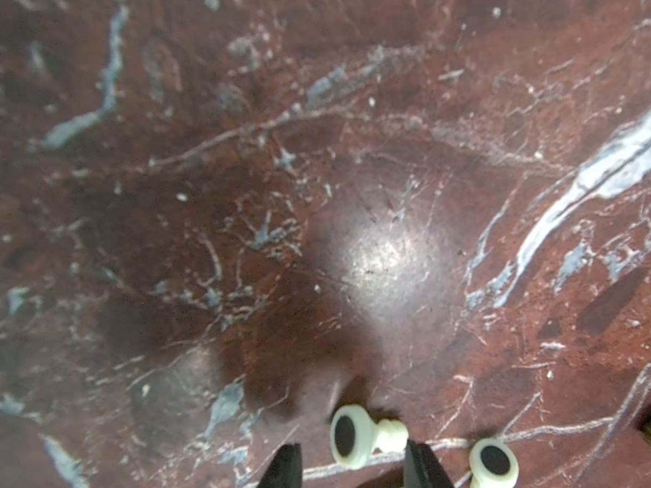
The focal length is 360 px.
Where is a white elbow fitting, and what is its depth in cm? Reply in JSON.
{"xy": [358, 436], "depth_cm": 10.0}
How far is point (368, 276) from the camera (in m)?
0.10
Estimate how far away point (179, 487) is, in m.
0.11
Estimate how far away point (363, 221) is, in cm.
9.2
